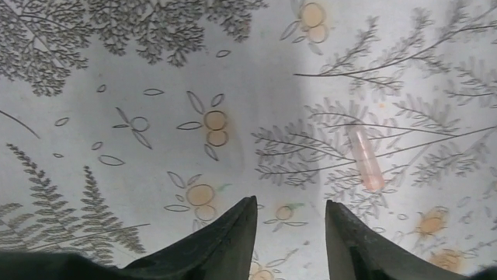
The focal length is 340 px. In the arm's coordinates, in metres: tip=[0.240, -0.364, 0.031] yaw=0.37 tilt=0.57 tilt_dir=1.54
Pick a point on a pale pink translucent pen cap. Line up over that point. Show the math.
Pale pink translucent pen cap: pixel (360, 144)
Where the gripper would land: (278, 192)
Offset right in the image: about 0.042 m
Offset up in the image: about 0.022 m
Image right, in the arm's axes = (cos(yaw), sin(yaw)) = (cos(0.37), sin(0.37)) = (0.932, 0.362)
Image up, in the arm's axes = (-sin(yaw), cos(yaw)) = (-0.362, 0.932)
Move = offset right * image right + offset up * image up = 0.042 * (0.932, 0.362) + 0.022 * (-0.362, 0.932) = (0.031, 0.036) m
Target = tip + move = (0.240, -0.364) + (0.031, 0.036) = (0.271, -0.328) m
Distance to move = sqrt(0.031^2 + 0.036^2) = 0.048 m
Lined up before moving (within 0.02 m)? 0.048 >= 0.02, so no
